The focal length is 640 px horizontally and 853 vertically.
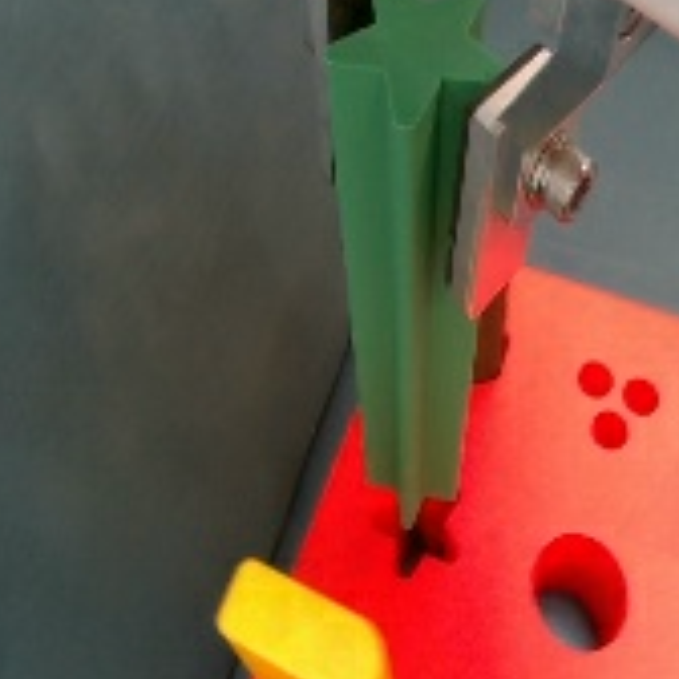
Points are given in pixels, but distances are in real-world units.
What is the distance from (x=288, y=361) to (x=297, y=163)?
0.085 meters

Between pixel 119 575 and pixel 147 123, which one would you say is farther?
pixel 147 123

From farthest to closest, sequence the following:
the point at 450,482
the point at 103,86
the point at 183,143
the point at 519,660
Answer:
the point at 183,143, the point at 103,86, the point at 519,660, the point at 450,482

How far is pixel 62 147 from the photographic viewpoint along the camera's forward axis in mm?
280

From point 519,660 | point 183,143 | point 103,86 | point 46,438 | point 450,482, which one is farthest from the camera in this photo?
point 183,143

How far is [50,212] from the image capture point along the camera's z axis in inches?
10.71

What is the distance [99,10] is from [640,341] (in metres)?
0.277

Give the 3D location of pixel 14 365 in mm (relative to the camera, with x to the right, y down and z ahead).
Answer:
(-127, 8, 254)

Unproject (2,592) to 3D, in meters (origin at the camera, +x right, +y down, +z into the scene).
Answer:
(-0.124, 0.070, 0.240)

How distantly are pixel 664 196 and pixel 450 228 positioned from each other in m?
0.316

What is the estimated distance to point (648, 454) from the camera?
25.9cm

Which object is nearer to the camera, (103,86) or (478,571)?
(478,571)

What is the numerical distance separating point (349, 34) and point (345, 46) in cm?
1.4

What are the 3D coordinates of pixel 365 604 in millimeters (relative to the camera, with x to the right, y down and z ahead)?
(11, 79, 250)

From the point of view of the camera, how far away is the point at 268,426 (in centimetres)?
32.0

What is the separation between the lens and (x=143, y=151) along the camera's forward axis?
0.302 m

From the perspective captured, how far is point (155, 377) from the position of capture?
11.37 inches

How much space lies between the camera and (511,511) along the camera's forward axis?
25.8 centimetres

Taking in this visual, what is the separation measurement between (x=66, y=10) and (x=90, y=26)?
11 mm

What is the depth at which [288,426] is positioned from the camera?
0.327 meters

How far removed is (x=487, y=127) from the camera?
0.103 m

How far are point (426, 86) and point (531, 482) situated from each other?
17.9 centimetres

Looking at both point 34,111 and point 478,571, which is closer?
point 478,571
